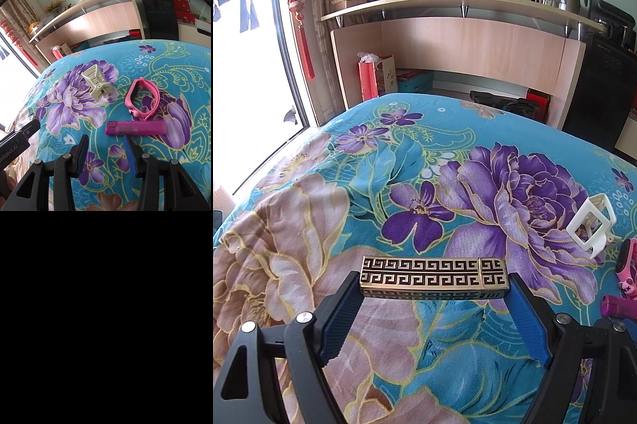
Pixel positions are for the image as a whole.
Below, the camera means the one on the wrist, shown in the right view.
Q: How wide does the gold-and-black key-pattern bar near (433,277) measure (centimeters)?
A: Approximately 2.2 centimeters.
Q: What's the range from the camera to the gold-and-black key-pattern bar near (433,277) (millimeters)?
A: Approximately 106 millimeters.
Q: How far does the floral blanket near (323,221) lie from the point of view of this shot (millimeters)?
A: Approximately 180 millimeters.
